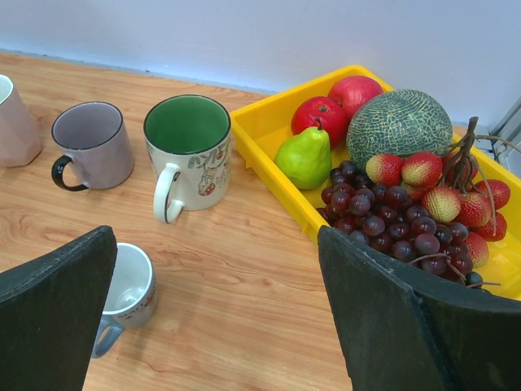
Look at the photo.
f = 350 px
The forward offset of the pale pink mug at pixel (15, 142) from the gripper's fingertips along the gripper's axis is 10.8in.
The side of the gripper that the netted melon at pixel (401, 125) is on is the right.
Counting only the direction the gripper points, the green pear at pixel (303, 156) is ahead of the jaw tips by 9.0in.
